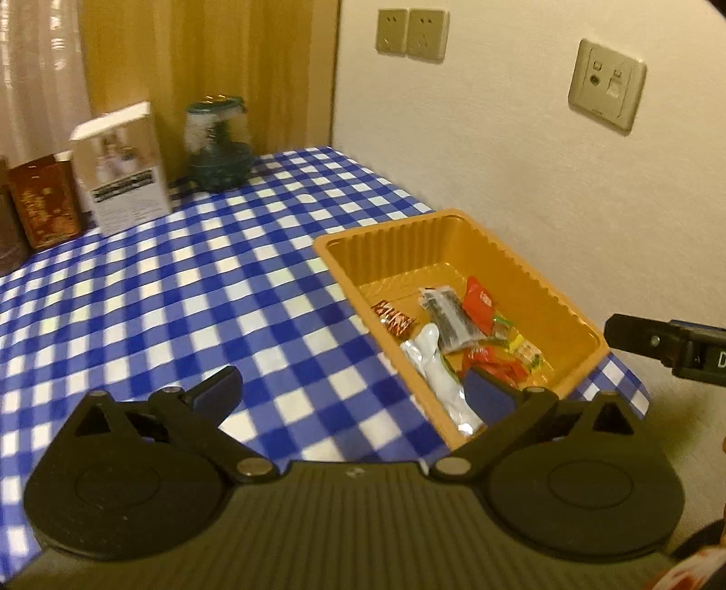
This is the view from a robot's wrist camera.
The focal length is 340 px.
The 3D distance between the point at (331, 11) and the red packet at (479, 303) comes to 0.646 m.
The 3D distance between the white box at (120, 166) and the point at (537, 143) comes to 0.585 m.
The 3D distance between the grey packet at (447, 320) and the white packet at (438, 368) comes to 0.064 m.
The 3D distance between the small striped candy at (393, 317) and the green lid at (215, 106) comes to 0.436 m.
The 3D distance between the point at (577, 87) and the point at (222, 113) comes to 0.510 m.
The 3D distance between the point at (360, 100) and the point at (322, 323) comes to 0.489 m.
